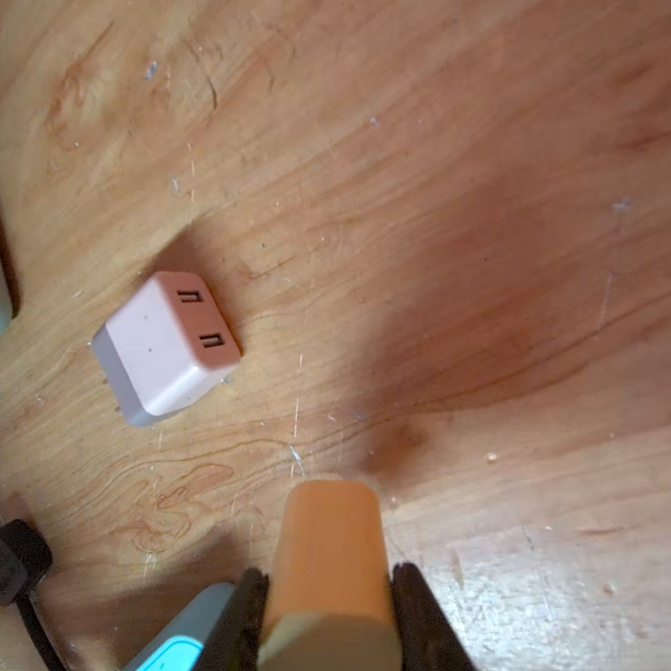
**Question:** Distance from the end of the fingers to the black plug, please. I need it in mm.
**Answer:** 237 mm

